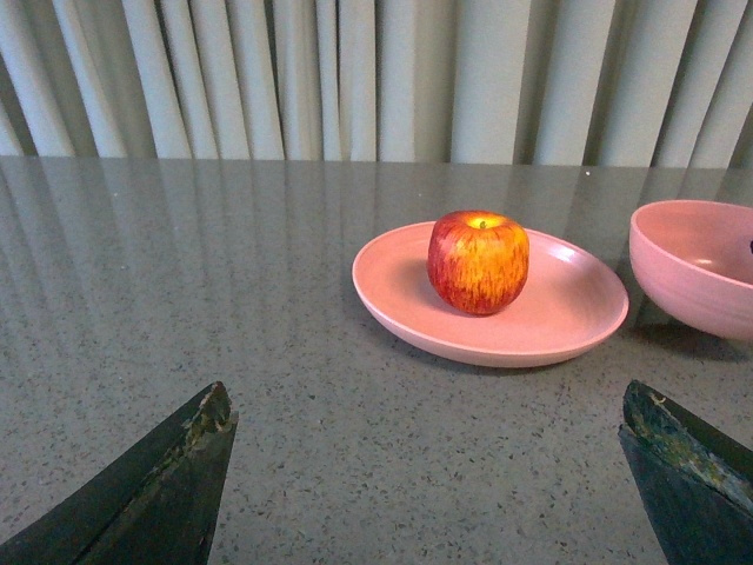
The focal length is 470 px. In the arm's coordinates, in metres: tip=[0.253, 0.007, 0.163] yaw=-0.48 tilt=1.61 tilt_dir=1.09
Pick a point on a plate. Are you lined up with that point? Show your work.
Plate: pixel (553, 324)
Where the gripper would land if it went straight down: below the picture
Gap right in the picture ≈ 0.119 m
Gap up in the picture ≈ 0.200 m
Picture right, in the arm's axes = (cos(yaw), sin(yaw)) = (cos(-0.48), sin(-0.48)) = (0.887, -0.462)
Picture up, in the arm's axes = (-sin(yaw), cos(yaw)) = (0.462, 0.887)
Move = gap right * picture right + gap up * picture up = 0.119 * (0.887, -0.462) + 0.200 * (0.462, 0.887) = (0.198, 0.122) m
Target = tip + move = (0.253, 0.007) + (0.198, 0.122) = (0.451, 0.129) m
Length of the move = sqrt(0.198^2 + 0.122^2) = 0.233 m
Lined up (within 0.02 m)? 0.233 >= 0.02, so no
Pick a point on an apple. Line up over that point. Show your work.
Apple: pixel (479, 263)
Where the gripper would land if it went straight down: below the picture
Gap right in the picture ≈ 0.059 m
Gap up in the picture ≈ 0.192 m
Picture right, in the arm's axes = (cos(yaw), sin(yaw)) = (cos(-0.48), sin(-0.48)) = (0.887, -0.462)
Picture up, in the arm's axes = (-sin(yaw), cos(yaw)) = (0.462, 0.887)
Move = gap right * picture right + gap up * picture up = 0.059 * (0.887, -0.462) + 0.192 * (0.462, 0.887) = (0.141, 0.143) m
Target = tip + move = (0.253, 0.007) + (0.141, 0.143) = (0.394, 0.150) m
Length of the move = sqrt(0.141^2 + 0.143^2) = 0.201 m
Already lined up (within 0.02 m)? 0.201 >= 0.02, so no
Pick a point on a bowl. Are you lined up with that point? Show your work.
Bowl: pixel (694, 271)
Where the gripper would land if it went straight down: below the picture
Gap right in the picture ≈ 0.178 m
Gap up in the picture ≈ 0.163 m
Picture right, in the arm's axes = (cos(yaw), sin(yaw)) = (cos(-0.48), sin(-0.48)) = (0.887, -0.462)
Picture up, in the arm's axes = (-sin(yaw), cos(yaw)) = (0.462, 0.887)
Move = gap right * picture right + gap up * picture up = 0.178 * (0.887, -0.462) + 0.163 * (0.462, 0.887) = (0.233, 0.062) m
Target = tip + move = (0.253, 0.007) + (0.233, 0.062) = (0.486, 0.069) m
Length of the move = sqrt(0.233^2 + 0.062^2) = 0.241 m
Lined up (within 0.02 m)? 0.241 >= 0.02, so no
